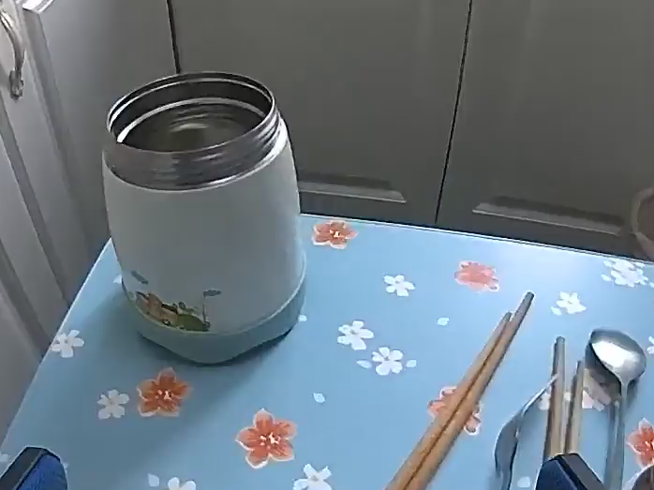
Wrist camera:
Question: Need depth of the open pale-green steel jar from the camera.
Answer: I'd say 250 millimetres.

